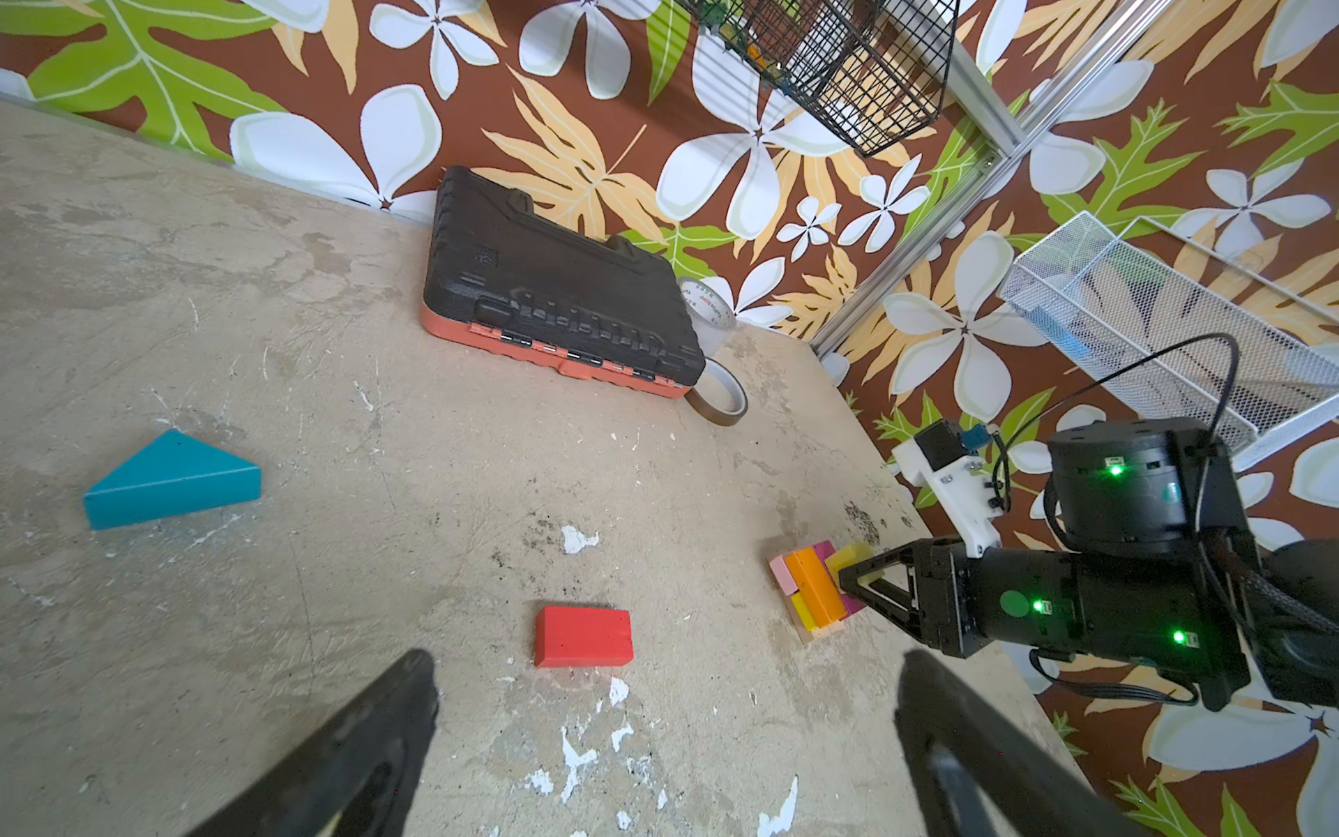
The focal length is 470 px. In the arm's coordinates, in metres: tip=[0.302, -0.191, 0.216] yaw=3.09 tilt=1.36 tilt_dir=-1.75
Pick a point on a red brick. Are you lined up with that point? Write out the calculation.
Red brick: at (583, 637)
Spot straight below the gripper: below the picture
Gap right in the picture ~ 0.055 m
Gap up in the picture ~ 0.097 m
Picture right, in the arm's axes = (cos(yaw), sin(yaw)) = (cos(3.09), sin(3.09)) = (-0.999, 0.052)
Picture up, in the arm's axes = (-sin(yaw), cos(yaw)) = (-0.052, -0.999)
Move = gap right * picture right + gap up * picture up = 0.055 * (-0.999, 0.052) + 0.097 * (-0.052, -0.999) = (-0.060, -0.094) m
Target = tip + move = (0.302, -0.191) + (-0.060, -0.094) = (0.242, -0.285) m
Length of the move = sqrt((-0.060)**2 + (-0.094)**2) = 0.112 m
Lined up (within 0.02 m)? 0.112 >= 0.02, so no
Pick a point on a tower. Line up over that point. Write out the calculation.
Tower: at (814, 590)
Spot straight below the gripper: below the picture
Gap right in the picture ~ 0.242 m
Gap up in the picture ~ 0.166 m
Picture right, in the arm's axes = (cos(yaw), sin(yaw)) = (cos(3.09), sin(3.09)) = (-0.999, 0.052)
Picture up, in the arm's axes = (-sin(yaw), cos(yaw)) = (-0.052, -0.999)
Move = gap right * picture right + gap up * picture up = 0.242 * (-0.999, 0.052) + 0.166 * (-0.052, -0.999) = (-0.250, -0.153) m
Target = tip + move = (0.302, -0.191) + (-0.250, -0.153) = (0.052, -0.344) m
Length of the move = sqrt((-0.250)**2 + (-0.153)**2) = 0.293 m
Lined up already (within 0.02 m)? 0.293 >= 0.02, so no
